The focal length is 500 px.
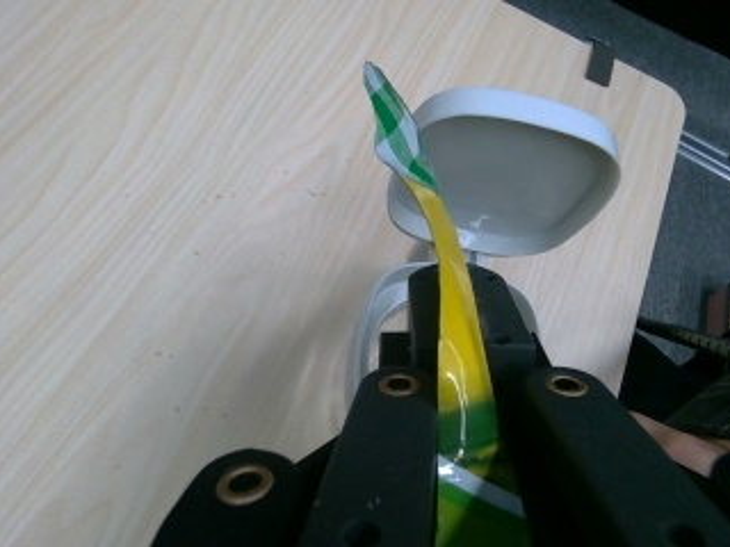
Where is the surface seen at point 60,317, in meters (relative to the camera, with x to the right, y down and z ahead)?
(-0.164, 0.024, 0.282)

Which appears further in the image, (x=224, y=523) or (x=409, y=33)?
(x=409, y=33)

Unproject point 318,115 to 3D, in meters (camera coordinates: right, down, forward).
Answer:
(-0.032, -0.112, 0.352)

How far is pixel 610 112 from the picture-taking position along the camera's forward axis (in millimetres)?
390

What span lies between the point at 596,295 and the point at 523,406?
0.953 feet

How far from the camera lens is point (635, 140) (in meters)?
0.383

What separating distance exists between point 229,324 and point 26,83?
210 millimetres

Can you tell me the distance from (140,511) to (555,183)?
0.801ft

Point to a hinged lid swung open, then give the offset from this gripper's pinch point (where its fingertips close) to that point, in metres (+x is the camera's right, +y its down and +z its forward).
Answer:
[518, 172], offset (0.035, -0.043, 0.059)

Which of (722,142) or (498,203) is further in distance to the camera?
(722,142)

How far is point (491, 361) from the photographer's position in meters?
0.081

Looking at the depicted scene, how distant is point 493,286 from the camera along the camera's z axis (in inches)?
4.33

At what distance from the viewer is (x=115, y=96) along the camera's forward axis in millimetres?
338

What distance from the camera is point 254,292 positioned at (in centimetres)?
29.9

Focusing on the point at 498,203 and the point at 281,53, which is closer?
the point at 498,203

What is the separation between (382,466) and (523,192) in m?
0.146

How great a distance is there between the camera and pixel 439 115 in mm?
145

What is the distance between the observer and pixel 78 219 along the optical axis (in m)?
0.304
